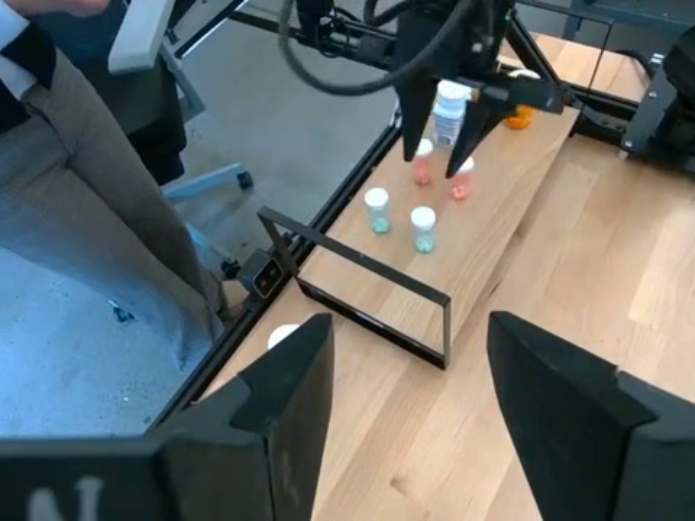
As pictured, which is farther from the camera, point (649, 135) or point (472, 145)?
point (649, 135)

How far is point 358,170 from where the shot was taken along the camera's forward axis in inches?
27.03

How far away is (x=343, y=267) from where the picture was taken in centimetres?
56.2

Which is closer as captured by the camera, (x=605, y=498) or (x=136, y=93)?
(x=605, y=498)

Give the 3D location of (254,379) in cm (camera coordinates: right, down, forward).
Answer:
(-1.4, 1.8, 7.3)

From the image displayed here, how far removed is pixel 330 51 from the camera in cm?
83.5

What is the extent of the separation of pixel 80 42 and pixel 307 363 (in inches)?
51.72

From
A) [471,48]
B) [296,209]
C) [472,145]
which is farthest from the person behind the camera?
[296,209]

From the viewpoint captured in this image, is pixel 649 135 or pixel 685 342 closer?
pixel 685 342

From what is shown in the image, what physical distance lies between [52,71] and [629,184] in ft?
2.91

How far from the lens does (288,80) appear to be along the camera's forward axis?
6.800ft

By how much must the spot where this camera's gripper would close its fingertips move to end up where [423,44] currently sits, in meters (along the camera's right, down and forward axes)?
(0.040, -0.177, 0.230)

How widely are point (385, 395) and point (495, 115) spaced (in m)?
0.32

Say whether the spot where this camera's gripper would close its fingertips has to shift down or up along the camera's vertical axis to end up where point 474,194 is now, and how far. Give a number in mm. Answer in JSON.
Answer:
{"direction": "up", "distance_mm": 101}

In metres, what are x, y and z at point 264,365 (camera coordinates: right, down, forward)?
(-0.014, 0.017, 0.078)

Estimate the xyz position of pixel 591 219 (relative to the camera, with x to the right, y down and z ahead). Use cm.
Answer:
(31.6, -5.4, 58.6)

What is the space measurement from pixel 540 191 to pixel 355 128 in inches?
52.63

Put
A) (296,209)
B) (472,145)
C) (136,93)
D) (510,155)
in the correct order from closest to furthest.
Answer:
(472,145) → (510,155) → (136,93) → (296,209)

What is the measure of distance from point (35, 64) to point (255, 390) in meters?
0.86

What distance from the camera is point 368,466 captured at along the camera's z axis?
19.23 inches

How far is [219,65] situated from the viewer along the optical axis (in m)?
2.21

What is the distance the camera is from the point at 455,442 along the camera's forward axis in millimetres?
485

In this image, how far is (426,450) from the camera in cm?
48.6

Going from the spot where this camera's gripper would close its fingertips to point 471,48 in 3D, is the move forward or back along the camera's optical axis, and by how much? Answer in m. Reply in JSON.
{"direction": "forward", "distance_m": 0.236}

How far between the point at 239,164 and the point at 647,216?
144.7cm

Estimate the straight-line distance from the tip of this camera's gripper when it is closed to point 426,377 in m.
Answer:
0.44

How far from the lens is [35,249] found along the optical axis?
0.85 meters
